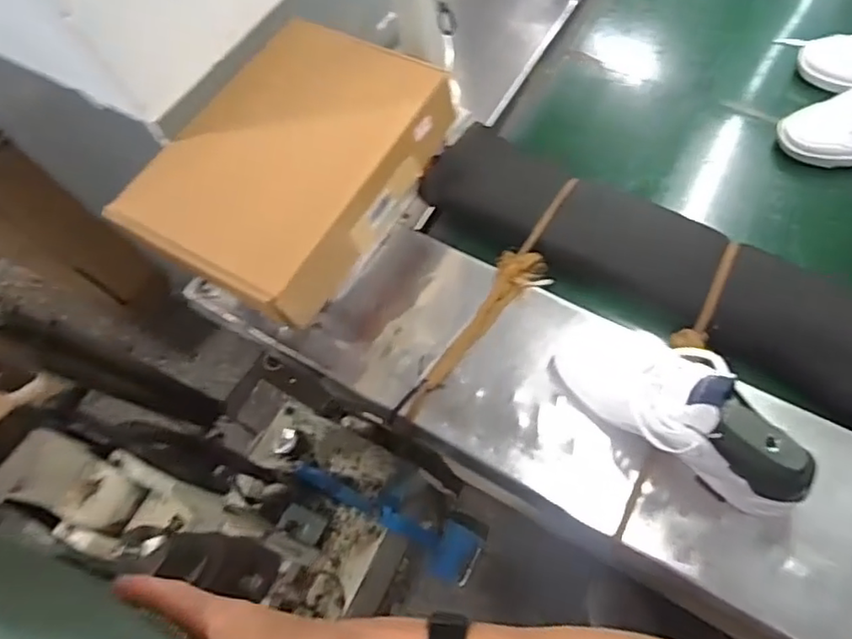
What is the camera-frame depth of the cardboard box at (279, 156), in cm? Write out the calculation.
Edges: (404, 54), (196, 274)
Physical size across the view: about 37.8 cm
Apparent size = sqrt((404 - 196)^2 + (274 - 54)^2) = 303 px
Focal length: about 610 px
Depth = focal length * physical size / apparent size = 610 * 37.8 / 303 = 76.1 cm
